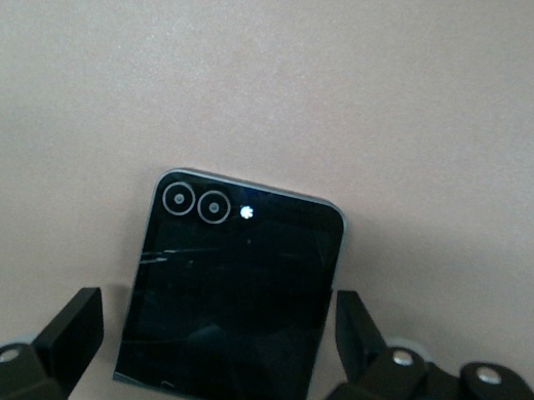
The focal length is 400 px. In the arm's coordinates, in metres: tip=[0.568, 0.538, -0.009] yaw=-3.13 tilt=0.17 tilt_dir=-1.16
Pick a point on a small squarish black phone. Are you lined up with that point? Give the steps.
Small squarish black phone: at (231, 288)
Going straight down, the gripper lands at: (222, 299)
Error right in the picture ≈ 0.005 m
Error up in the picture ≈ 0.008 m
Picture right, in the arm's axes = (cos(yaw), sin(yaw)) = (cos(-3.13), sin(-3.13)) = (-1.000, -0.012)
Picture up, in the arm's axes = (-sin(yaw), cos(yaw)) = (0.012, -1.000)
Move = error right × picture right + error up × picture up = 0.005 × (-1.000, -0.012) + 0.008 × (0.012, -1.000) = (-0.005, -0.008) m
Target = tip + move = (0.568, 0.538) + (-0.005, -0.008) = (0.563, 0.530) m
Length of the move = √((-0.005)² + (-0.008)²) = 0.009 m
Lined up (within 0.02 m)? 0.009 < 0.02, so yes
